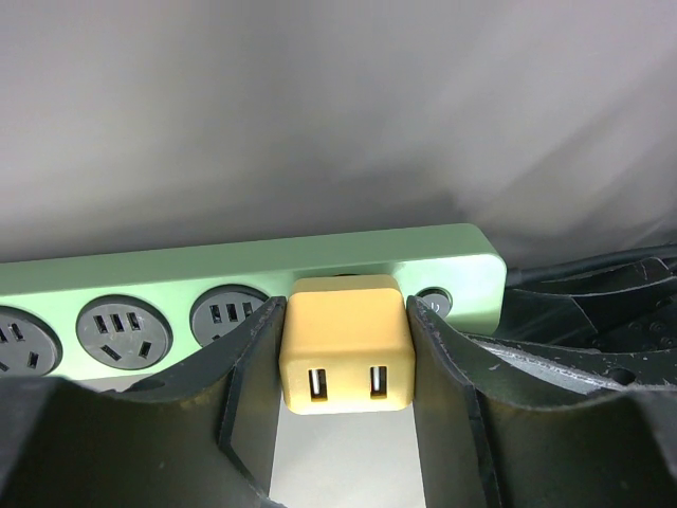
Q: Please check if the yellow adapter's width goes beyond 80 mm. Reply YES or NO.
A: NO
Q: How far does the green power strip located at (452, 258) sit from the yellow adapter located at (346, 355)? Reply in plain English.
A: I'd say 65 mm.
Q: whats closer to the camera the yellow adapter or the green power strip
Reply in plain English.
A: The yellow adapter is closest.
